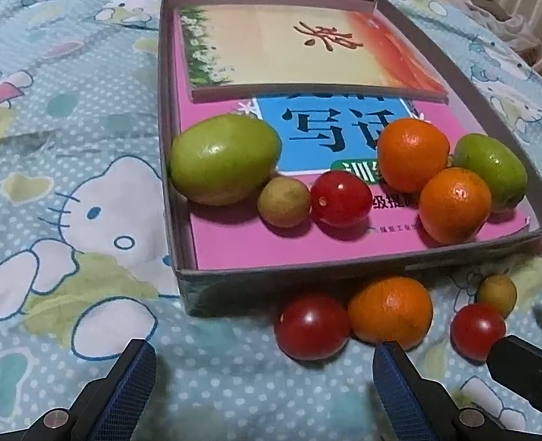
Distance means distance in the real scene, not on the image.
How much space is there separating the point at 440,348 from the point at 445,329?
11 millimetres

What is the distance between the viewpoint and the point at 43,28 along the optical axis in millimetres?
242

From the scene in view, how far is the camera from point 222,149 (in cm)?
14.5

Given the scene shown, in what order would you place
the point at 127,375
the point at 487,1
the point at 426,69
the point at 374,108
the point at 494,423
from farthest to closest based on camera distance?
the point at 487,1
the point at 426,69
the point at 374,108
the point at 127,375
the point at 494,423

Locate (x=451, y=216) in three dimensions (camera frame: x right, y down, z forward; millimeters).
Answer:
(84, -3, 152)

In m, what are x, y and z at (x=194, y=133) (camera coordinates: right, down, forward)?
(-0.032, -0.037, 0.147)

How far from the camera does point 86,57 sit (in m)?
0.219

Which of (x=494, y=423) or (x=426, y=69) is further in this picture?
(x=426, y=69)

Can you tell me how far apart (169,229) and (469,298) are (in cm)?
15.7

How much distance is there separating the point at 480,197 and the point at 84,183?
19.7cm

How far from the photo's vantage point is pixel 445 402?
7.5 centimetres

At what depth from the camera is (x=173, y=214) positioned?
0.441 ft

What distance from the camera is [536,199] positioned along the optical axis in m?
0.188

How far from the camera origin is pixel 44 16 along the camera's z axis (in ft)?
0.845

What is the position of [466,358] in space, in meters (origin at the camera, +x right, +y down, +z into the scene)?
(0.103, 0.070, 0.157)

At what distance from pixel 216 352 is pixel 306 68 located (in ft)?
0.637

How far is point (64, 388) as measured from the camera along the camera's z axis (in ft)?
0.341

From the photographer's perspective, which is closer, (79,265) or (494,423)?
(494,423)

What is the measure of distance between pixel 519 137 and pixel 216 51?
0.275 metres

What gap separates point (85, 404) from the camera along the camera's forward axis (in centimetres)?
7.4

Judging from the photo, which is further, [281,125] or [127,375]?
[281,125]

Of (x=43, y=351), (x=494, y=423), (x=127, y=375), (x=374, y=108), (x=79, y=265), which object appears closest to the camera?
(x=494, y=423)

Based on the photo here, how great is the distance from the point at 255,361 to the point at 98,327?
6.3 cm
